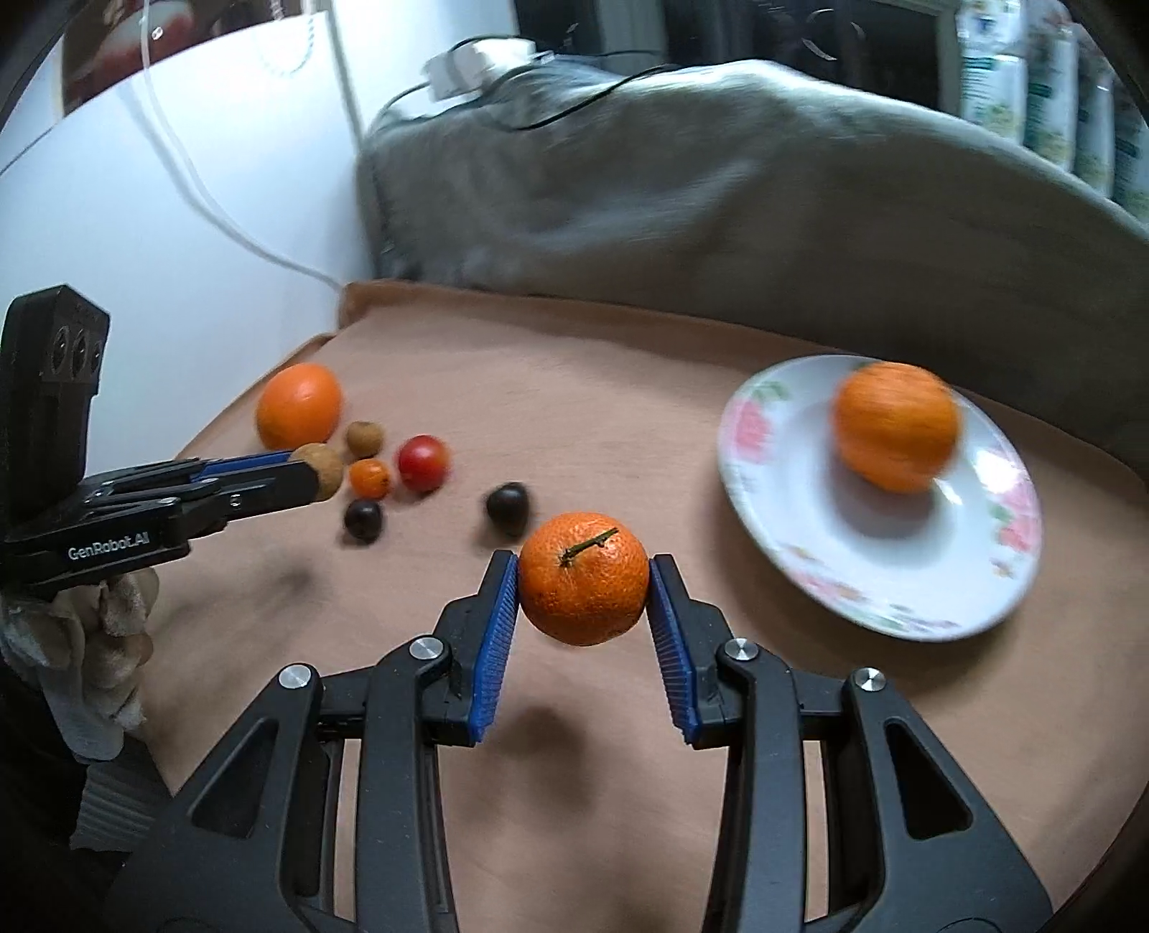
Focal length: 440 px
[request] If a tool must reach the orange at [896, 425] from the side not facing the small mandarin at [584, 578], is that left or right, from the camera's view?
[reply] right
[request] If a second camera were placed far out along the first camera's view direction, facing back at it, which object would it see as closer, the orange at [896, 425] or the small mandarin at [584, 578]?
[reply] the orange
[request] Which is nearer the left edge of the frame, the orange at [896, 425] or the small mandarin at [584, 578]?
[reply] the small mandarin
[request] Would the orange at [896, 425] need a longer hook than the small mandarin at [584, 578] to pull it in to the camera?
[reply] yes
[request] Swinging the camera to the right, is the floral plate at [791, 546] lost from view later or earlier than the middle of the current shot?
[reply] later
